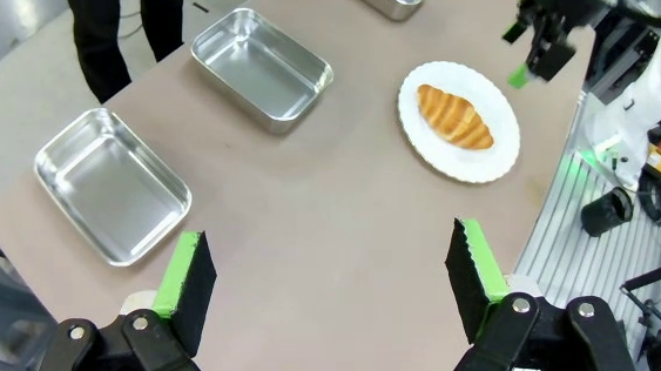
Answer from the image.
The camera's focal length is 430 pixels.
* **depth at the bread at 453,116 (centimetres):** 62.2
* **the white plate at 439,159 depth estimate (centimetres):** 60.5
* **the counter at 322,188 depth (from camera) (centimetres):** 56.3
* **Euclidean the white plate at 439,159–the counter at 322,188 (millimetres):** 185
